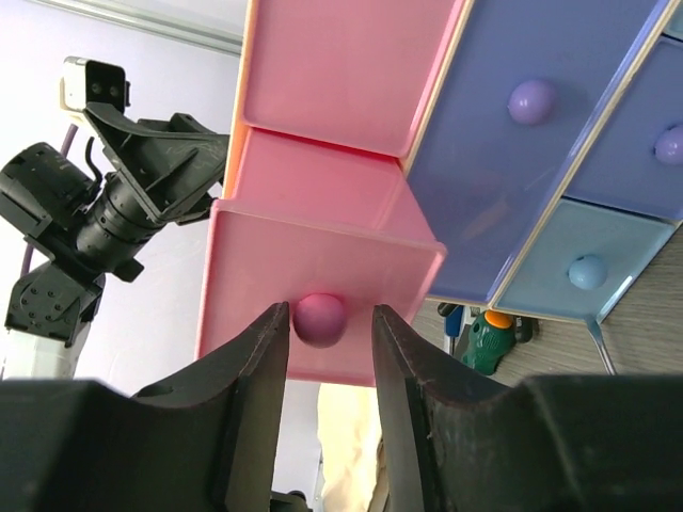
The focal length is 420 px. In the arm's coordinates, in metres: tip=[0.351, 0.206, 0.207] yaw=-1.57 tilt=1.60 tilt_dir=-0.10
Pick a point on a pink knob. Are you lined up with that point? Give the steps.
Pink knob: at (318, 320)
Where the gripper would land if it went straight down: (329, 310)
Error right in the picture ≈ 0.003 m
Error up in the picture ≈ -0.007 m
Picture right, in the arm's axes = (cos(yaw), sin(yaw)) = (cos(-1.57), sin(-1.57)) = (0.001, -1.000)
Picture up, in the arm's axes = (-sin(yaw), cos(yaw)) = (1.000, 0.001)
Move = error right · picture right + error up · picture up = 0.003 · (0.001, -1.000) + (-0.007) · (1.000, 0.001) = (-0.007, -0.003) m
New position = tip + move = (0.351, 0.206) + (-0.007, -0.003) = (0.344, 0.203) m
Length of the move = √((-0.007)² + (-0.003)²) = 0.008 m
Lined up (within 0.02 m)? 0.008 < 0.02, so yes
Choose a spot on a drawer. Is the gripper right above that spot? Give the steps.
Drawer: at (596, 248)
Where the gripper would land if it went straight down: (329, 310)
Error right in the picture ≈ 0.008 m
Error up in the picture ≈ 0.076 m
Picture right, in the arm's axes = (cos(yaw), sin(yaw)) = (cos(-1.57), sin(-1.57)) = (0.001, -1.000)
Picture up, in the arm's axes = (-sin(yaw), cos(yaw)) = (1.000, 0.001)
Move = error right · picture right + error up · picture up = 0.008 · (0.001, -1.000) + 0.076 · (1.000, 0.001) = (0.076, -0.008) m
New position = tip + move = (0.351, 0.206) + (0.076, -0.008) = (0.427, 0.198) m
Length of the move = √(0.076² + (-0.008)²) = 0.076 m
Lined up (within 0.02 m)? 0.076 ≥ 0.02, so no
